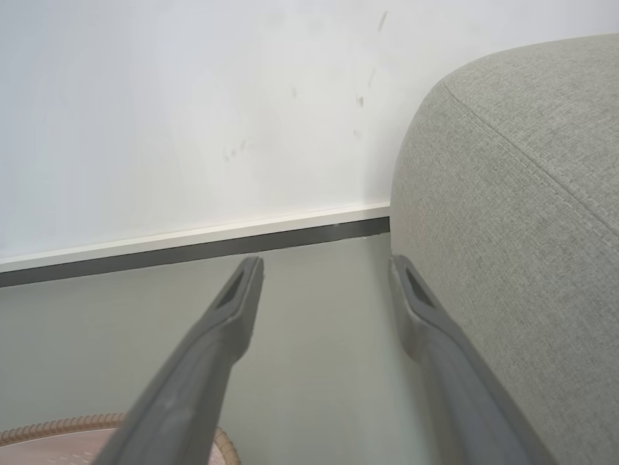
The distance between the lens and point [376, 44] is 391mm.
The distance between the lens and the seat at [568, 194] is 143mm.
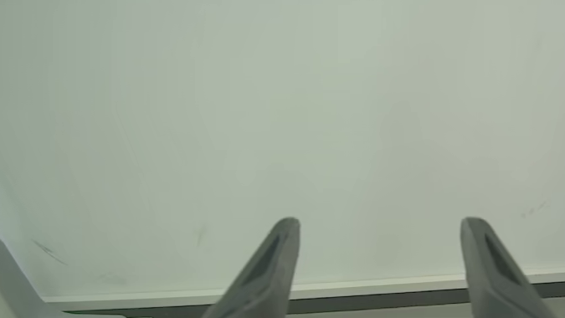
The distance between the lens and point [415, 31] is 530mm.
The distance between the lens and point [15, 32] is 608mm.
